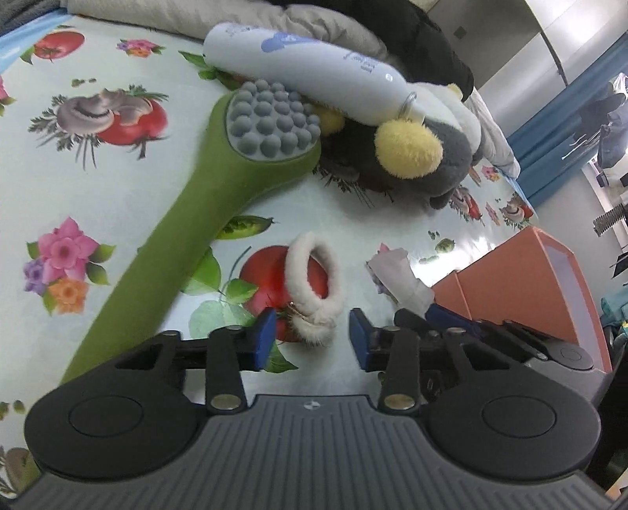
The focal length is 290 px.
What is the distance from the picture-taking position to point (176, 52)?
0.258 metres

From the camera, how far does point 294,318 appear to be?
17.2 centimetres

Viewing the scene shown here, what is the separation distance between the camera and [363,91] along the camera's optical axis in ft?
0.695

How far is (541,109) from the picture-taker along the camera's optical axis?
1.653 meters

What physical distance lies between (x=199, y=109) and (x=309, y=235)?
0.159 meters

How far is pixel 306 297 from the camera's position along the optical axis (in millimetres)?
173

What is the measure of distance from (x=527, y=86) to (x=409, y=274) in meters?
2.217

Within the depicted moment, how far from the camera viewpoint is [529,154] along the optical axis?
184.7 centimetres

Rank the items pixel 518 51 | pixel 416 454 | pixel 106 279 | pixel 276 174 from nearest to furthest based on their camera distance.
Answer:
pixel 416 454
pixel 106 279
pixel 276 174
pixel 518 51

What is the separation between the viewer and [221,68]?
258 mm

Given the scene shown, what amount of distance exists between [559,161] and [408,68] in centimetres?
210.9

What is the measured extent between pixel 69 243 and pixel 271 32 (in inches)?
9.86

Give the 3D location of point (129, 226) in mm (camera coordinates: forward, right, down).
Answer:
(156, -114, -14)

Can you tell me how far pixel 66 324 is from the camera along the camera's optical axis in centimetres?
11.0

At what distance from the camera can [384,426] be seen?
0.051 metres

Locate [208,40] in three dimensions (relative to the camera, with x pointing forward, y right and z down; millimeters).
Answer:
(239, -112, -220)

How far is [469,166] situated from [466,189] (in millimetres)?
253

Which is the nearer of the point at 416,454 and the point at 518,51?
the point at 416,454

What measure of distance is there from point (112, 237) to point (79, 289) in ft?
0.126

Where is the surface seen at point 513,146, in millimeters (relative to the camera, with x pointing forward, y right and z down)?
(1932, 1670, -845)

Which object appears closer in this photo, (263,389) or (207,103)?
(263,389)

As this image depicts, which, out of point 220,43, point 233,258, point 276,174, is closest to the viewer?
point 233,258
